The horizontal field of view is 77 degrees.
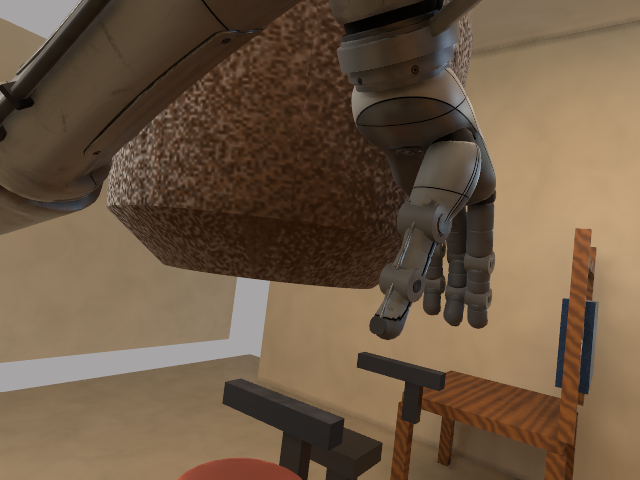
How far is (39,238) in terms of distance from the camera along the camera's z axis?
3.316m

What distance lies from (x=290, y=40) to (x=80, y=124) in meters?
0.167

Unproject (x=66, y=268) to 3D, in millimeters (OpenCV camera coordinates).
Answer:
(-2190, 246, 3495)

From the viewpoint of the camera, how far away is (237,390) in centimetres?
110.2

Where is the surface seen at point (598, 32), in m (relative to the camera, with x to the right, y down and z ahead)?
(1.597, -1.190, 2.320)

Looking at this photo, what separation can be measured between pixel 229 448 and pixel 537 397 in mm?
1649

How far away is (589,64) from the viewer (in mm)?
2327

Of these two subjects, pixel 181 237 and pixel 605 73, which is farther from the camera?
pixel 605 73

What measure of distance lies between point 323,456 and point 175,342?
3554 millimetres

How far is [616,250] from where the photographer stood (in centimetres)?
215.2

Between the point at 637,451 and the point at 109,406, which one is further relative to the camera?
the point at 109,406

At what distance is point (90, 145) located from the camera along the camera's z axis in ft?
0.681

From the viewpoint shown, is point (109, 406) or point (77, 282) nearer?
point (109, 406)

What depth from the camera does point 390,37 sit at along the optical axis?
195 millimetres

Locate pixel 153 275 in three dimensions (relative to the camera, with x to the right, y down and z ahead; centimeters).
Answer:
(-171.2, 36.5, 416.1)

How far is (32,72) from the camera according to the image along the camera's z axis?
0.177 meters

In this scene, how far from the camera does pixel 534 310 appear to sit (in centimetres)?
234.2

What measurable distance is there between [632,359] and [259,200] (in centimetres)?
248.7

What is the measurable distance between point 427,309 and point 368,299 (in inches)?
105.99

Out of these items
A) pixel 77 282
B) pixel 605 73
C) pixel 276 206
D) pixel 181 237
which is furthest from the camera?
pixel 77 282

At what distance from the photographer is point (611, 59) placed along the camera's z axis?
2.267 metres

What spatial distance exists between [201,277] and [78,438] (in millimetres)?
2588

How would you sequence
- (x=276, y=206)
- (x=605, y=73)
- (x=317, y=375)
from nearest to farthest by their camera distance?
(x=276, y=206) < (x=605, y=73) < (x=317, y=375)
